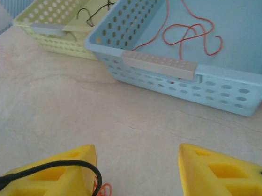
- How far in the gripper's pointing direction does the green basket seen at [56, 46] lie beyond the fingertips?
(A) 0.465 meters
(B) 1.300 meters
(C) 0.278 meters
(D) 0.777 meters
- (C)
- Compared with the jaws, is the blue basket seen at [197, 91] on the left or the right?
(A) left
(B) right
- (B)
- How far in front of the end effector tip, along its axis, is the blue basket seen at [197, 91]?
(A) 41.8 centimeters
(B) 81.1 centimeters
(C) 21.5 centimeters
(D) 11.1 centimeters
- (D)
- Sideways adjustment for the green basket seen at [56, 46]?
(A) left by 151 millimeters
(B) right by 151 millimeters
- (A)
